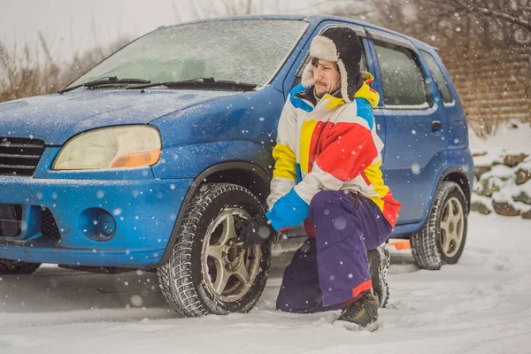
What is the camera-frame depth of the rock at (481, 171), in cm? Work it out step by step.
Edge pixels: (475, 177), (490, 165)
Real size across the view ≈ 27.8 cm
Size in the image = √((490 − 475)² + (177 − 165)²) = 19 px
Focal length ≈ 1270 px
Distance = focal length × real size / size in the image = 1270 × 27.8 / 19 = 1858.2 cm
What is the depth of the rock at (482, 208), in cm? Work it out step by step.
Edge pixels: (471, 204), (491, 211)
Real size across the view ≈ 29.9 cm
Size in the image = √((491 − 471)² + (211 − 204)²) = 21 px
Distance = focal length × real size / size in the image = 1270 × 29.9 / 21 = 1808.2 cm
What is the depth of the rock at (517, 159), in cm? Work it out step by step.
Edge pixels: (503, 158), (529, 155)
Real size across the view ≈ 35.5 cm
Size in the image = √((529 − 503)² + (158 − 155)²) = 26 px
Distance = focal length × real size / size in the image = 1270 × 35.5 / 26 = 1734.0 cm
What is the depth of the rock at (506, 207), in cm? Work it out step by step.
Edge pixels: (493, 207), (520, 210)
Real size across the view ≈ 36.3 cm
Size in the image = √((520 − 493)² + (210 − 207)²) = 27 px
Distance = focal length × real size / size in the image = 1270 × 36.3 / 27 = 1707.4 cm
